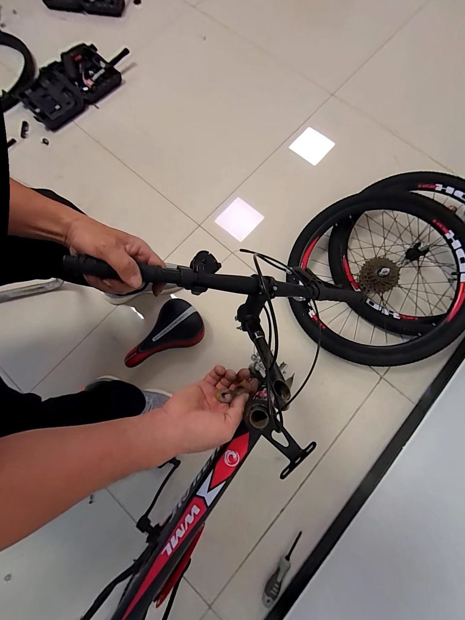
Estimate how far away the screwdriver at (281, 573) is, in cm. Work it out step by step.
Opposite edges: (300, 530), (268, 608)
Real span across the view ≈ 22.6 cm
Span in pixels = sqrt((300 - 268)^2 + (608 - 530)^2) = 84 px
Focal length ≈ 260 px
Distance from the camera = focal length * real span / span in pixels = 260 * 22.6 / 84 = 70.0 cm
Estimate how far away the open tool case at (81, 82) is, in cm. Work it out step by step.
Opposite edges: (33, 116), (127, 48)
Real span across the view ≈ 49.5 cm
Span in pixels = sqrt((127 - 33)^2 + (116 - 48)^2) = 116 px
Distance from the camera = focal length * real span / span in pixels = 260 * 49.5 / 116 = 110.9 cm
